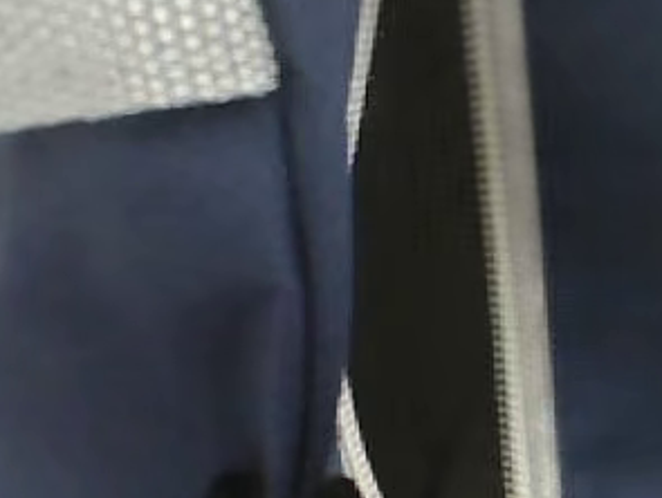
how far is the spot at 232,465 from the spot at 120,39 in real life
1. 2.5 cm
2. 0.7 cm
3. 1.3 cm
4. 4.7 cm
4.

Going by depth from the camera, is the spot at 12,494 the nearer one relative to the spot at 120,39?
1. Yes
2. No
2.

What's the length of the vector from the spot at 153,50 to the spot at 12,494?
1. 6.4 cm
2. 4.4 cm
3. 9.3 cm
4. 3.0 cm
1.

Give the depth of the spot at 304,445 relative to the camera.
1. 41.1 cm
2. 77.5 cm
3. 11.5 cm
4. 21.8 cm
3.

Estimate the real-world distance between the spot at 241,122 and the spot at 268,443.
1. 3.4 cm
2. 1.7 cm
3. 13.3 cm
4. 6.7 cm
1.

